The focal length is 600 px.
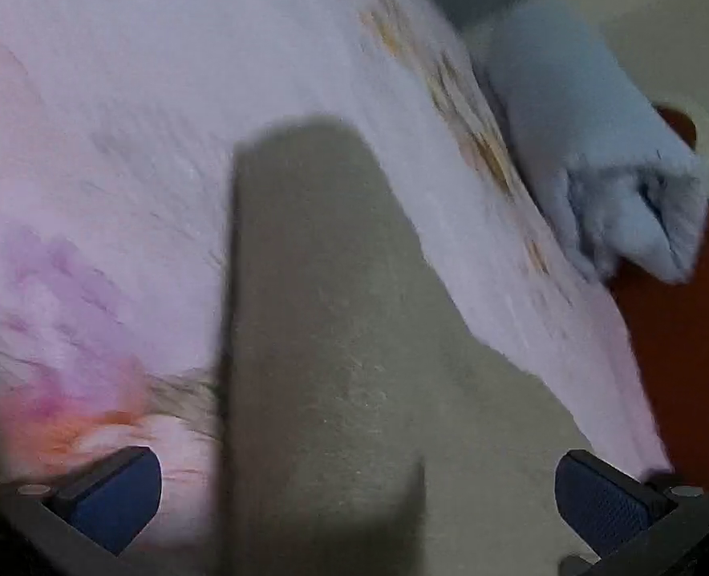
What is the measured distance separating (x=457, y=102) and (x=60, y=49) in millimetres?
693

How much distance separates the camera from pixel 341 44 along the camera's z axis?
16.73 inches

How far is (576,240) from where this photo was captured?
1.133m

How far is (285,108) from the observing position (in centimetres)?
28.7

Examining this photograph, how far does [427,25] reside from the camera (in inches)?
37.41

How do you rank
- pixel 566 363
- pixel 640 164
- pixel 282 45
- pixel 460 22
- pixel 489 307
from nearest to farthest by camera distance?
pixel 282 45 → pixel 489 307 → pixel 566 363 → pixel 640 164 → pixel 460 22

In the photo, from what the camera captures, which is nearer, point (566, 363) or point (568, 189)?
point (566, 363)

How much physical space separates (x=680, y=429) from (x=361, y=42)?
109.6 cm

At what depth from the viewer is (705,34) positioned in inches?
61.11

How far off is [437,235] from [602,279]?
3.281ft

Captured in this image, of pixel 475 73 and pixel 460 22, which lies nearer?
pixel 475 73

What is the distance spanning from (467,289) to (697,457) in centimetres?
101.0

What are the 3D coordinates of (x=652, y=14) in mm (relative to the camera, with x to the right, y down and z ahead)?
(1006, -945, 1706)

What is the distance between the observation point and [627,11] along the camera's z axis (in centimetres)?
178.2

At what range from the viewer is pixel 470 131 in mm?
761

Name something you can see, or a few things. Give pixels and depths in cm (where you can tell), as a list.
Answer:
- pink floral bedsheet (1,36)
- rolled light-blue blanket (593,140): 94.8 cm
- folded grey-olive pants (313,317)

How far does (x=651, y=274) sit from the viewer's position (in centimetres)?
120.2

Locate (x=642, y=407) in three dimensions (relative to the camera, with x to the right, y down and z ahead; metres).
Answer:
(0.607, 0.246, 1.139)
